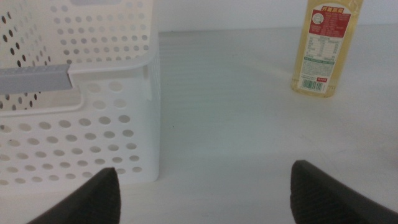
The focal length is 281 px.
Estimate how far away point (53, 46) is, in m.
0.426
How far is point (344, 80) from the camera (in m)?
0.444
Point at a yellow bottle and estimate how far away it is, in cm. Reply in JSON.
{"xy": [323, 50], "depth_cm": 35.2}
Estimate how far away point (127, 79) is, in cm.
19.7
